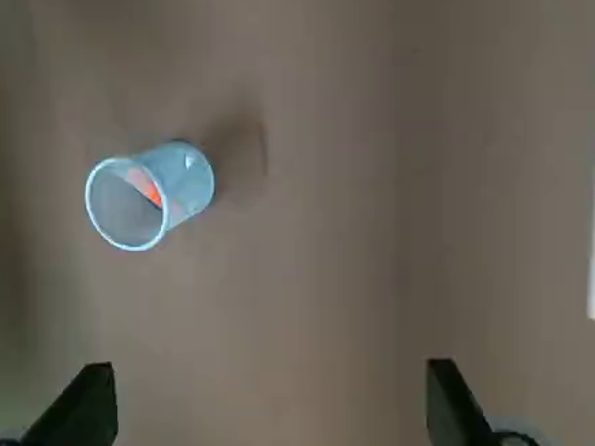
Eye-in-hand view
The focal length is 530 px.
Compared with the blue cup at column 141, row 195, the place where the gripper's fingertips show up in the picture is lower.
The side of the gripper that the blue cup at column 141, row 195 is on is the left.
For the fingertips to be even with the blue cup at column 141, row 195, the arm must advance 15.4 inches.
